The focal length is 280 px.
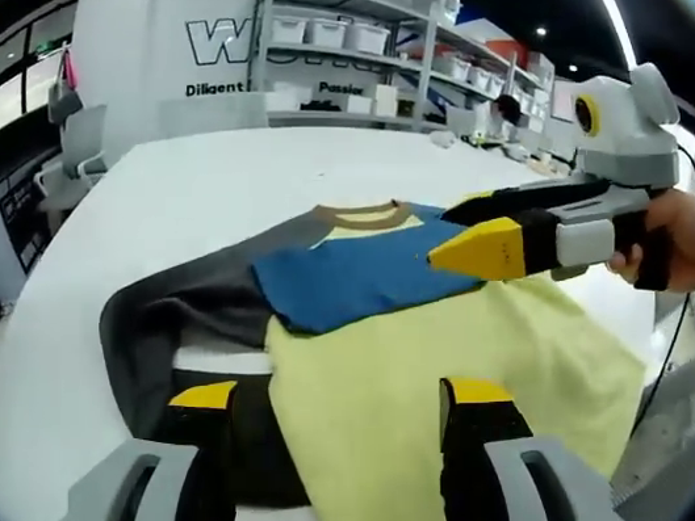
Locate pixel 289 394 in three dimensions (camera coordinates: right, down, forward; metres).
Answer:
(-0.035, 0.081, 0.153)

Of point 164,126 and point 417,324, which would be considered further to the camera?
point 164,126

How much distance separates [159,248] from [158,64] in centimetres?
251.2

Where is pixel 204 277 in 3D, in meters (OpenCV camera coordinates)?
(-0.122, 0.015, 0.215)

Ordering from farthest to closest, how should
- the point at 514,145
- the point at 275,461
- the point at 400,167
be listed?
1. the point at 514,145
2. the point at 400,167
3. the point at 275,461

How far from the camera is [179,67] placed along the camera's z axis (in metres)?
1.650

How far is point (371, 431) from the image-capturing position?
0.141 metres

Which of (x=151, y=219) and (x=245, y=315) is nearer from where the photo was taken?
(x=245, y=315)

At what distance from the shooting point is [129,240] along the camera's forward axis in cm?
26.6

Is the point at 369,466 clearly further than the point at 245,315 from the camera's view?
No

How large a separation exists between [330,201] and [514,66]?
3.931 metres

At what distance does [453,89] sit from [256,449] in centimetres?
410.3

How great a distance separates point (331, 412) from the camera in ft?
0.485

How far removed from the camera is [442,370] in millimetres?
182

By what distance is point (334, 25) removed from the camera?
1.614 metres

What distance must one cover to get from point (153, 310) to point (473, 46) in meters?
3.645

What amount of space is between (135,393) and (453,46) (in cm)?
391.7

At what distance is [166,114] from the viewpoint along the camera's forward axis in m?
0.771

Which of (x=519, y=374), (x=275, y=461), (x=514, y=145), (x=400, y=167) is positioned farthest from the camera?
(x=514, y=145)

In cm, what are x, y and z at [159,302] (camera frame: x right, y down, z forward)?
(-13.4, 3.0, 16.5)

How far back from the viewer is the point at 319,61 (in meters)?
2.252

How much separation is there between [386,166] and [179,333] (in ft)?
1.839

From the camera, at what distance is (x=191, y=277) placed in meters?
0.213
